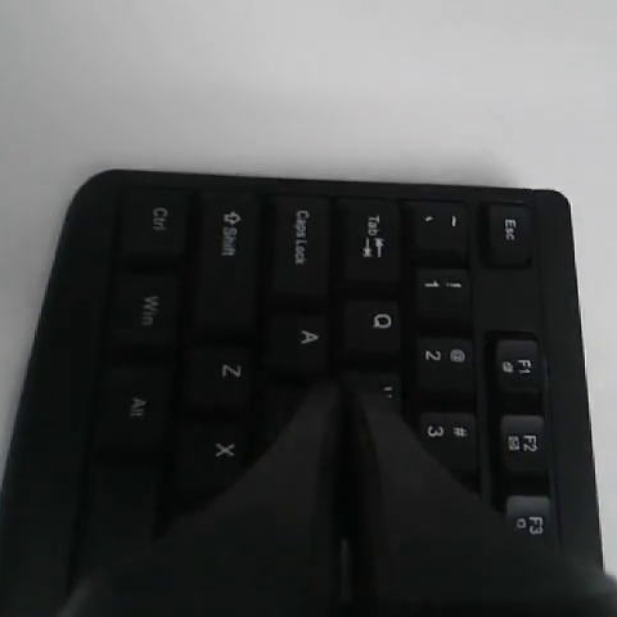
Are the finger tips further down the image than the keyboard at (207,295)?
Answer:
Yes.
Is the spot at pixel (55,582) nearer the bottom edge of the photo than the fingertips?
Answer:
Yes.
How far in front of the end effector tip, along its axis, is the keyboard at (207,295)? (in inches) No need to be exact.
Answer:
Something like 2 inches.
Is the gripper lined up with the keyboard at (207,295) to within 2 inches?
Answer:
Yes
